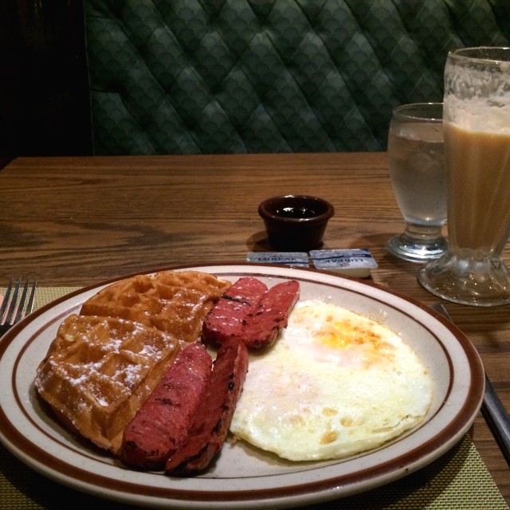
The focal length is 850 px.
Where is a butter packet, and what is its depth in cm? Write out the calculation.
Location: (345, 261)
Endpoints: (311, 257), (376, 264)
Size in the image = sqrt((376 - 311)^2 + (264 - 257)^2) = 65 px
True size: about 5.1 cm
Distance = focal length * true size / size in the image = 850 * 5.1 / 65 = 66.7 cm
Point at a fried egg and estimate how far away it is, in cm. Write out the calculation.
Location: (331, 386)
Endpoints: (235, 410), (423, 366)
Size in the image = sqrt((423 - 235)^2 + (410 - 366)^2) = 193 px
True size: about 11.3 cm
Distance = focal length * true size / size in the image = 850 * 11.3 / 193 = 49.8 cm
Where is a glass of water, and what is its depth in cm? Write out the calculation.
Location: (417, 179)
Endpoints: (416, 103), (421, 260)
Size in the image = sqrt((421 - 416)^2 + (260 - 103)^2) = 157 px
True size: about 13.0 cm
Distance = focal length * true size / size in the image = 850 * 13.0 / 157 = 70.4 cm
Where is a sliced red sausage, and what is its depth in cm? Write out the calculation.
Location: (213, 412)
Endpoints: (185, 474), (242, 343)
Size in the image = sqrt((242 - 185)^2 + (474 - 343)^2) = 143 px
True size: about 7.7 cm
Distance = focal length * true size / size in the image = 850 * 7.7 / 143 = 45.8 cm
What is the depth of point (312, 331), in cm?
55.1
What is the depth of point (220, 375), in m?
0.481
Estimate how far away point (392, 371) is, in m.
0.513
